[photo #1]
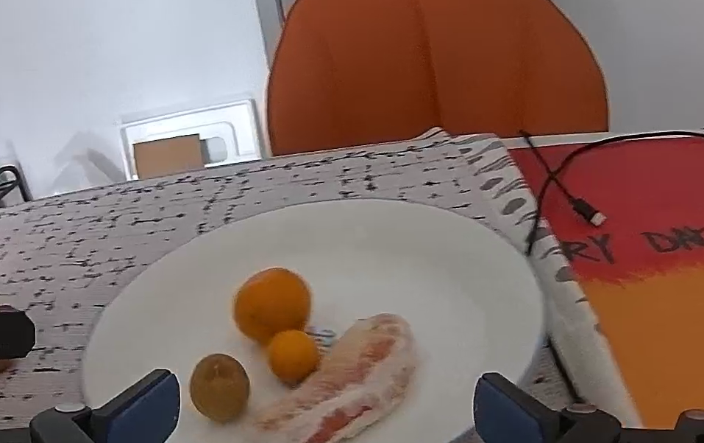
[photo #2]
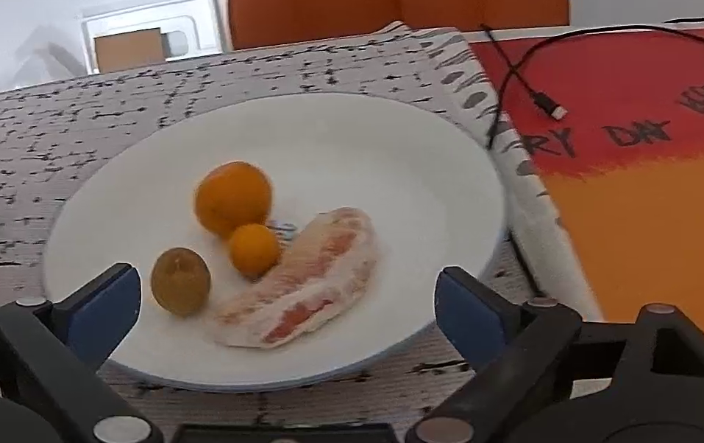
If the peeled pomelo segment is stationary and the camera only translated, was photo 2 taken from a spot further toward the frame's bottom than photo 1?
Yes
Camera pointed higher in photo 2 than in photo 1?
No
